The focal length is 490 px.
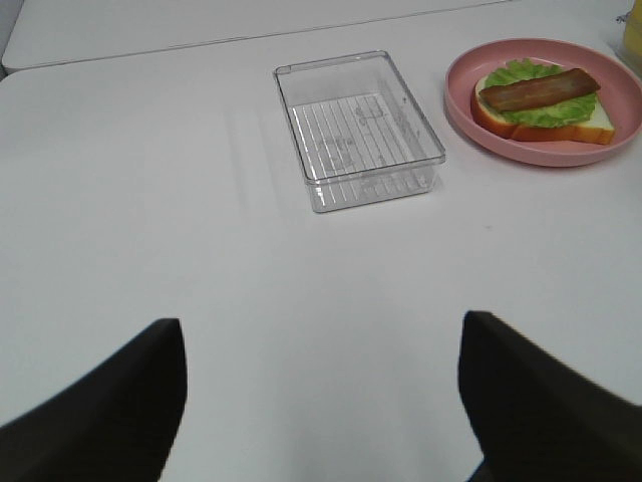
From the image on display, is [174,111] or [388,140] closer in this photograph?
[388,140]

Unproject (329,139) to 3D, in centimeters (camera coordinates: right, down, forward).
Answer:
(1.2, -8.9, 55.0)

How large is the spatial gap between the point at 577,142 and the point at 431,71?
0.642ft

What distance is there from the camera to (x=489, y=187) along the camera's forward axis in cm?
49.4

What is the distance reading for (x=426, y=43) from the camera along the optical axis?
67.0cm

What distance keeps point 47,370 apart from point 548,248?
424 mm

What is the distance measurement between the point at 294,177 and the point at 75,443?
449 millimetres

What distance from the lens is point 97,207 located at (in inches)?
19.36

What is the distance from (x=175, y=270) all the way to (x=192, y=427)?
139mm

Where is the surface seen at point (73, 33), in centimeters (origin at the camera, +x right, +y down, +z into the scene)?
(-35.0, -26.4, 71.3)

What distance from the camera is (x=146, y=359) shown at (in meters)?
0.096

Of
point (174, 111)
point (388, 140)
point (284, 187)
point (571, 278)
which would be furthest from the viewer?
point (174, 111)

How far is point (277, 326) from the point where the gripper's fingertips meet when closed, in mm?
286

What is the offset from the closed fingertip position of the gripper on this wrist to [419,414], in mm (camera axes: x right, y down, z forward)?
(71, 106, 230)

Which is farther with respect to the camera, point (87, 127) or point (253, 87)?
point (253, 87)

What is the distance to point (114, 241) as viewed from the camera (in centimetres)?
46.3

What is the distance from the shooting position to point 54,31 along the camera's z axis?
0.719 metres

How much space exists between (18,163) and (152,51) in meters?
0.239

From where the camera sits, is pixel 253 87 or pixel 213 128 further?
pixel 253 87

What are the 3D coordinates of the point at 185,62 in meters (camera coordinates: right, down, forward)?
(-0.177, -0.206, 0.658)

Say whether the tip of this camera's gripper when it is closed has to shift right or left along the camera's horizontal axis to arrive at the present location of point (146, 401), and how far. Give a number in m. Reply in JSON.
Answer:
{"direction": "left", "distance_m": 0.033}

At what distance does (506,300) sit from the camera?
0.409 metres

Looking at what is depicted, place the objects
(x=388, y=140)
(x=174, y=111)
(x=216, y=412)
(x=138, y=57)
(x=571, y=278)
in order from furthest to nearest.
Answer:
1. (x=138, y=57)
2. (x=174, y=111)
3. (x=388, y=140)
4. (x=571, y=278)
5. (x=216, y=412)

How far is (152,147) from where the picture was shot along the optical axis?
548 millimetres

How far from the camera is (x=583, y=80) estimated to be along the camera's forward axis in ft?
1.783

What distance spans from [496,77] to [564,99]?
0.077 meters

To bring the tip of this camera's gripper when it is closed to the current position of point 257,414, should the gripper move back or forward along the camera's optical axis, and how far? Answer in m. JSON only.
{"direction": "forward", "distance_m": 0.234}
